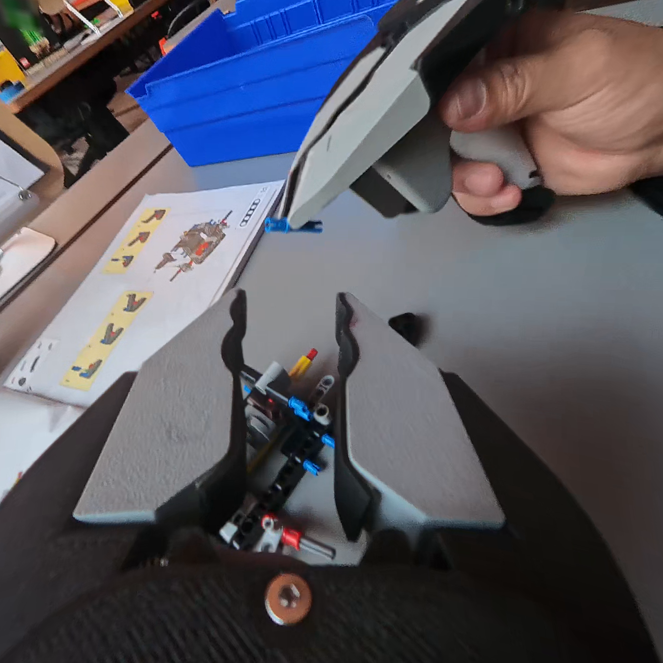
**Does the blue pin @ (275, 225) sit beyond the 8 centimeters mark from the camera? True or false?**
True.

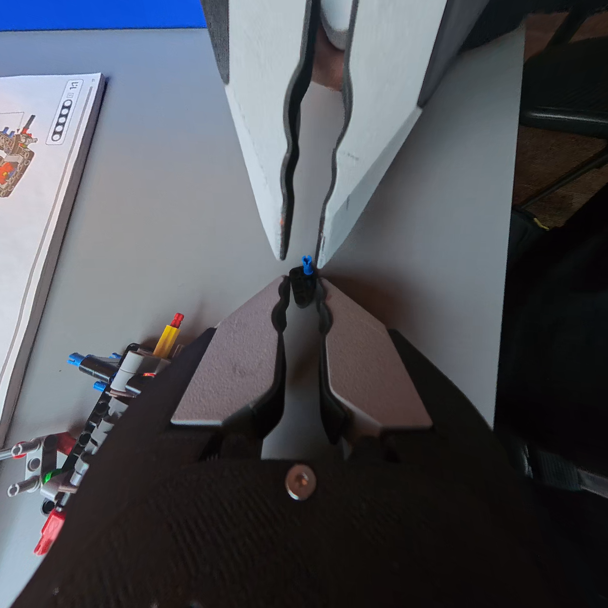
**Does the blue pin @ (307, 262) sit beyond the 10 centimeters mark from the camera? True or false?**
True.

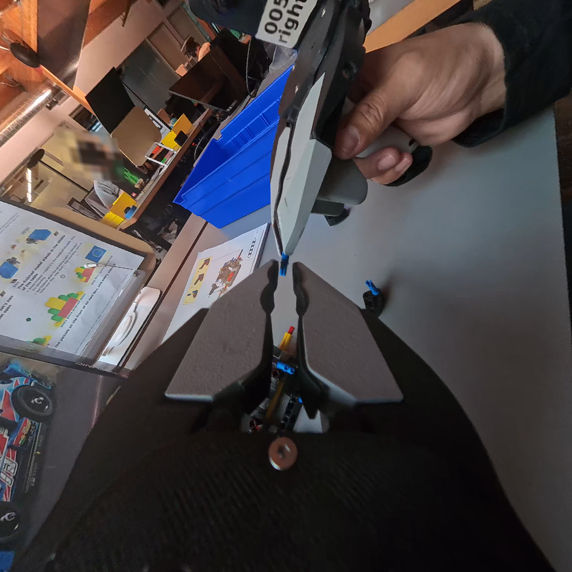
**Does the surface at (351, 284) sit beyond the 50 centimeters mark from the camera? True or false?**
False.

